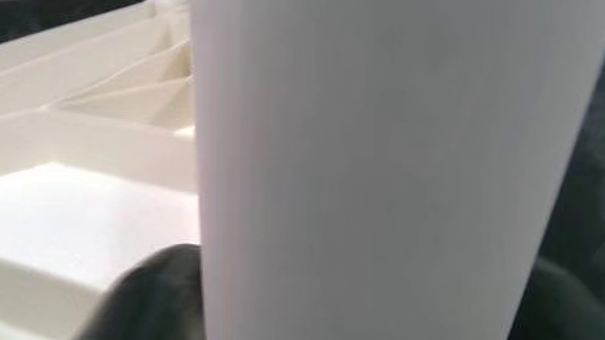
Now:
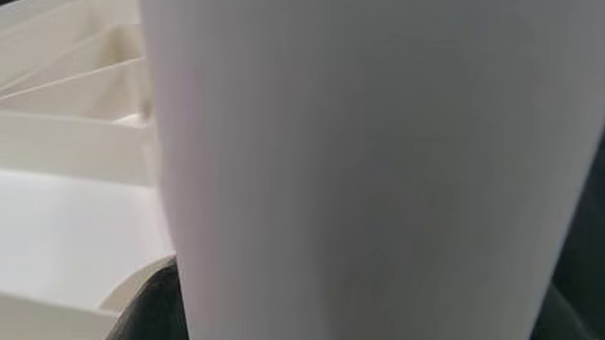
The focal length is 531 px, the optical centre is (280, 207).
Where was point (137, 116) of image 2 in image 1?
[196, 128]
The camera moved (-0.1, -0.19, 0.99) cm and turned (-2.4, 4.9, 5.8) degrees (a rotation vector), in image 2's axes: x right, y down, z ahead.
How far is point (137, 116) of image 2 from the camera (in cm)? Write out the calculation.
In image 1: (196, 128)
Lens distortion: small
Without the rotation = (196, 128) rotated by (2.4, -4.9, -5.8) degrees = (139, 115)
Parallax in x = 139 - 137 = 2 px, too small to triangulate
Depth ≈ 31.5 cm
